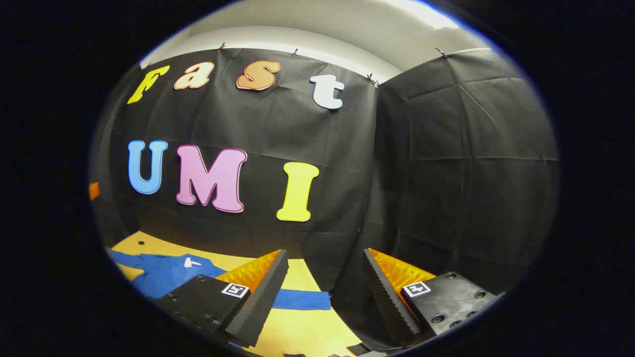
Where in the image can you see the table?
(297,332)

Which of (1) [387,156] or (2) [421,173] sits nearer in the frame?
(2) [421,173]

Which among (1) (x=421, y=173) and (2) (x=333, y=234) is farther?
(2) (x=333, y=234)

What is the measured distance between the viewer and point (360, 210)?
88.1 centimetres

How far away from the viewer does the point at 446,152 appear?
454 mm

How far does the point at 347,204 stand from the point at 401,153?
0.42 meters

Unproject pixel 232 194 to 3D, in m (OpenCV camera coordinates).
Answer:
(-0.393, 0.063, 0.653)

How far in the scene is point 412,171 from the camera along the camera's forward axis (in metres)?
0.62

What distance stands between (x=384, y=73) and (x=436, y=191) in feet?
3.55

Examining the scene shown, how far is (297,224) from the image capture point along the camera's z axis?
2.597ft

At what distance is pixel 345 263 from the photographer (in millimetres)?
898

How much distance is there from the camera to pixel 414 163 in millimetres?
603

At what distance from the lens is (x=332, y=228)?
85.4 centimetres

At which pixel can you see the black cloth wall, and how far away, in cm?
[436, 188], 49.5 cm

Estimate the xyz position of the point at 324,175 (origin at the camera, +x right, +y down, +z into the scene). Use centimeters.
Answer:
(3.2, -4.0, 82.5)

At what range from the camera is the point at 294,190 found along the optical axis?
749 millimetres

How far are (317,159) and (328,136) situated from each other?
15.7cm

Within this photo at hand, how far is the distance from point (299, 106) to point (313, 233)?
77.2 centimetres

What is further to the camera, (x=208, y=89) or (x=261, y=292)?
(x=208, y=89)
